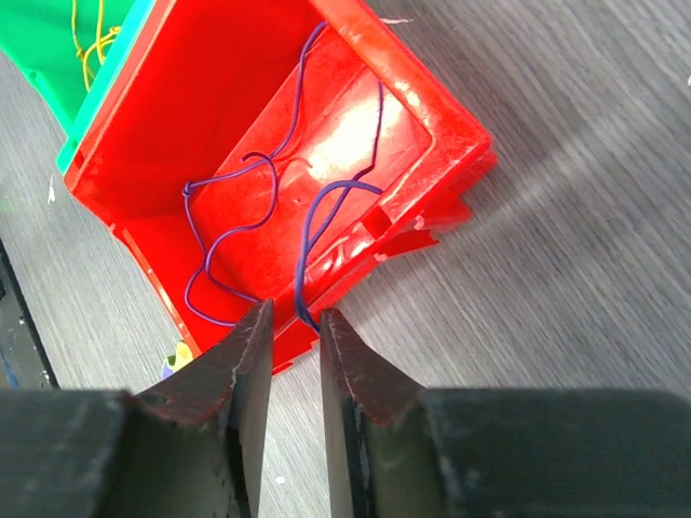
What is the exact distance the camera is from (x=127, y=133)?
0.627 ft

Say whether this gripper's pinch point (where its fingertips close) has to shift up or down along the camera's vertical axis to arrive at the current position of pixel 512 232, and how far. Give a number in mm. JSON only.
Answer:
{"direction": "up", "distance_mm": 28}

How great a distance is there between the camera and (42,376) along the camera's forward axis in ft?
1.258

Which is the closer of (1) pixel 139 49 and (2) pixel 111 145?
(1) pixel 139 49

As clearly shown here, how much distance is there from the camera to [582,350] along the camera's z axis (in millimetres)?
180

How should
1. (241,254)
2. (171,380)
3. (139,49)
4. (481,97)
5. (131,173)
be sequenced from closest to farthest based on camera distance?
(171,380), (139,49), (481,97), (131,173), (241,254)

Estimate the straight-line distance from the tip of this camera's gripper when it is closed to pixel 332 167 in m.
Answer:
0.095

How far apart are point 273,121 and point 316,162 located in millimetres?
33

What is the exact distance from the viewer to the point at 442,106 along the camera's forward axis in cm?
11.8

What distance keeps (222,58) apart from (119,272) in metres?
0.188

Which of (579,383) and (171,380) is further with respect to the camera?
(579,383)

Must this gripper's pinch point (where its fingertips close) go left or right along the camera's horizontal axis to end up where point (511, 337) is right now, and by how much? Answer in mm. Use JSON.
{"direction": "right", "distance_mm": 82}

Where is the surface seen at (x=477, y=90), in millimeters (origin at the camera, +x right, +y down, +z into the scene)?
(51, -66, 188)

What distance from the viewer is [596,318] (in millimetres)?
177

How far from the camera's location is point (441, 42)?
19.3 centimetres

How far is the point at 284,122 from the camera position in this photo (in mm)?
231

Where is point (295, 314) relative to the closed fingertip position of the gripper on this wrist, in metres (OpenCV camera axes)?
(0.000, 0.001, 0.002)

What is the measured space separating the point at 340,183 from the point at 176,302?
9.9cm

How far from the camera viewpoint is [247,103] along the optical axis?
22.5cm

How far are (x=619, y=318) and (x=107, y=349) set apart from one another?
1.046 feet

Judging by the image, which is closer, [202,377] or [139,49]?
[202,377]

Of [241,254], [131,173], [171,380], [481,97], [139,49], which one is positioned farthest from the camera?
[241,254]

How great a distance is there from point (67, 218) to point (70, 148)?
17.1 cm

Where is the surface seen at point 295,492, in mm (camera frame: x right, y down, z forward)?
(-28, 129, 255)

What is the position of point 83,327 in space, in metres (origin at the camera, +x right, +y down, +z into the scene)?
(-0.204, 0.053, 0.345)

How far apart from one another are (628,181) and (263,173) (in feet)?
0.520

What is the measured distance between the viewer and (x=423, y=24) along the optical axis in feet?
0.641
